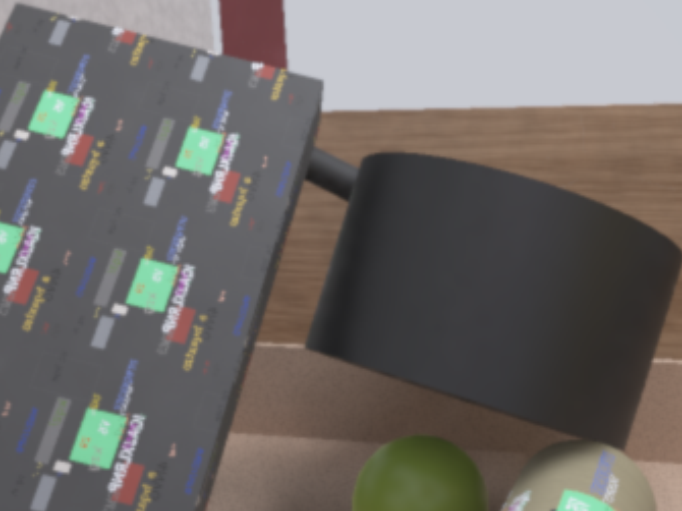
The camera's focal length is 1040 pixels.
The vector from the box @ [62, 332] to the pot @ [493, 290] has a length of 21.7 cm.
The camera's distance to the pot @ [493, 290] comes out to 51.6 cm.
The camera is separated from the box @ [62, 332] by 53.2 cm.
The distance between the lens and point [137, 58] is 59.9 cm.
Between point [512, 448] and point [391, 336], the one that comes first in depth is point [391, 336].
